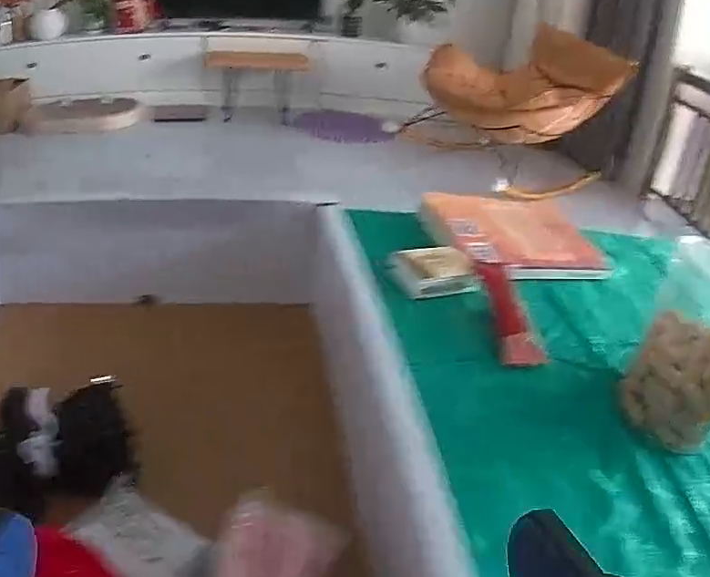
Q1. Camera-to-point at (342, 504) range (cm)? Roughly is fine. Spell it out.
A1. Thirty-one centimetres.

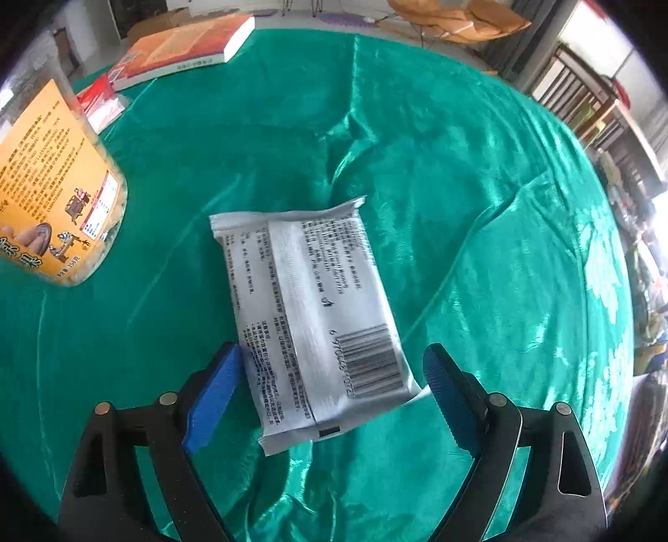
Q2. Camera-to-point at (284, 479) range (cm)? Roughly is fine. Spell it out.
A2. Nine centimetres.

